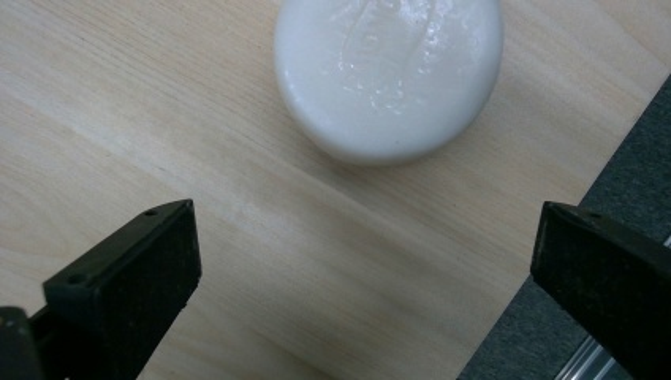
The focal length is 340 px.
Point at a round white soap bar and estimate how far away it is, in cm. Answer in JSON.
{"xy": [388, 62], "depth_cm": 9.0}
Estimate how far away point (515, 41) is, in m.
0.122
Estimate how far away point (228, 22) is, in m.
0.127
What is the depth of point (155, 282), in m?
0.071
